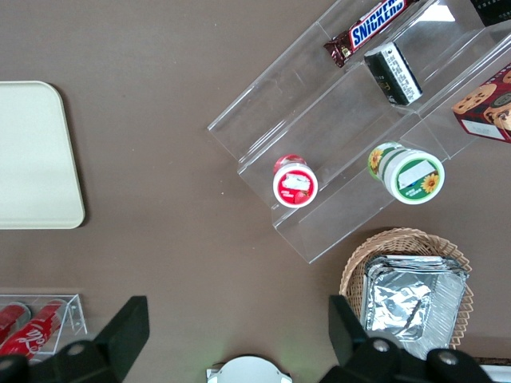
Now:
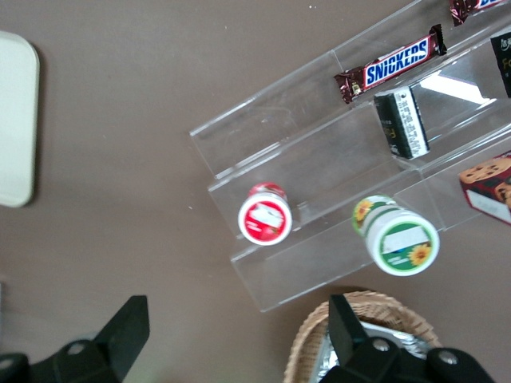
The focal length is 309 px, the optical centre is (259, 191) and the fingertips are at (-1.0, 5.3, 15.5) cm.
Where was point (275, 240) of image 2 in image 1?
[307, 201]
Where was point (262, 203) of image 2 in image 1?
[290, 172]
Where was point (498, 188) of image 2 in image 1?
[486, 113]
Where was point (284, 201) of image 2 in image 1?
[307, 166]
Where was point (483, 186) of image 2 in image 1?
[474, 113]
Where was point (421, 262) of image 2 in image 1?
[432, 189]
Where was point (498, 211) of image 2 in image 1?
[490, 132]
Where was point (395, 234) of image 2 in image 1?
[406, 172]
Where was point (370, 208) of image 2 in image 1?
[382, 155]
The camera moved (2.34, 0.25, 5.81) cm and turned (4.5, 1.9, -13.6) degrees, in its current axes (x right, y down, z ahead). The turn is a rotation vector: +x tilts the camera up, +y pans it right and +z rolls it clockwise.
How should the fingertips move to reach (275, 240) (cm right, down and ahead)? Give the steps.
Same point in image 1: (307, 201)
Lens distortion: small, but there's too little parallax to triangulate reliably
Estimated depth ≈ 32.7 cm
Right of the camera = (x - centre x) · depth / focal length = (275 - 259) · 32.7 / 309 = 1.7 cm
Down from the camera = (y - centre y) · depth / focal length = (240 - 191) · 32.7 / 309 = 5.2 cm
Offset = (right, down, depth) - fingertips = (1.7, 5.2, 32.7) - (-1.0, 5.3, 15.5) = (2.7, -0.1, 17.2) cm
Would the fingertips close on that exact spot? no
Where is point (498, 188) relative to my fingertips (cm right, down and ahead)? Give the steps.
Same point in image 1: (486, 113)
Lens distortion: small
With the camera's turn undone = (486, 113) rotated by (-4.5, -1.9, 13.6) degrees = (477, 192)
Shift in x = 477 - 498 = -21 px
Pixels from centre = 477 - 259 = 218 px
Depth = (focal length · move right - pixels from centre · move ahead) / shift = (309 · 2.34 - 218 · 5.81) / (-21) = (723.06 - 1266.58) / (-21) = -543.52 / (-21) = 25.9 cm
Right of the camera ≈ 20.3 cm
Down from the camera ≈ -0.3 cm
Offset = (right, down, depth) - fingertips = (20.3, -0.3, 25.9) - (-1.0, 5.3, 15.5) = (21.3, -5.6, 10.4) cm
Would the fingertips close on that exact spot? no
